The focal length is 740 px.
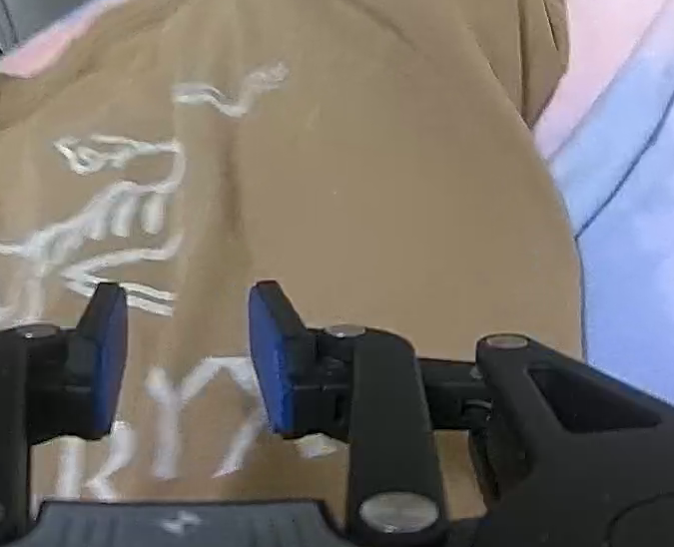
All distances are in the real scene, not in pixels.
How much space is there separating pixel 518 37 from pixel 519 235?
0.258ft

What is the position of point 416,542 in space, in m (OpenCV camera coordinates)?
(0.008, 0.024, 0.062)

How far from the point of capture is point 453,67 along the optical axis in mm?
236

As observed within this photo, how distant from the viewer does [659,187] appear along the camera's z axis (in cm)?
20.3

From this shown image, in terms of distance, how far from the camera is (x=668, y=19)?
23.0cm

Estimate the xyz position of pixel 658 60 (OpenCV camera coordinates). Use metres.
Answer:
(0.110, -0.064, 0.225)

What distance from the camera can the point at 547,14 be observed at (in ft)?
0.820

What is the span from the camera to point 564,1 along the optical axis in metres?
0.266

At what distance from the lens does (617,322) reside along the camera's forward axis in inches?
7.36

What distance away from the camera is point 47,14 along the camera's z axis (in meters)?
1.476

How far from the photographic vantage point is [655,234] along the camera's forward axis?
0.196m

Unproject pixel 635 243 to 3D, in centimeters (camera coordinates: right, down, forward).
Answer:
(8.4, -0.5, 19.7)

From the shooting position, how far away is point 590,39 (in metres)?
0.252
